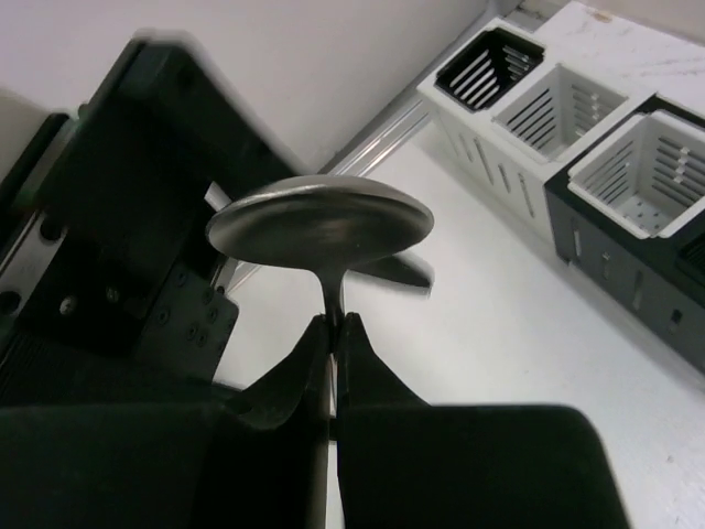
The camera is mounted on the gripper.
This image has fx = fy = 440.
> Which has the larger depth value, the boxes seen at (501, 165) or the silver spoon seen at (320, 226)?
The boxes.
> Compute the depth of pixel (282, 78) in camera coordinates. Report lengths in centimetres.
Approx. 61.2 centimetres.
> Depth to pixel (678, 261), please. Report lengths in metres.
Approx. 0.274 metres.
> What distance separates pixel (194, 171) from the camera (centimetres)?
Approx. 15.0 centimetres.
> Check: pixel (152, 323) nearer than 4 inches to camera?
Nope.
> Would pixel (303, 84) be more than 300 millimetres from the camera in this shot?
Yep.
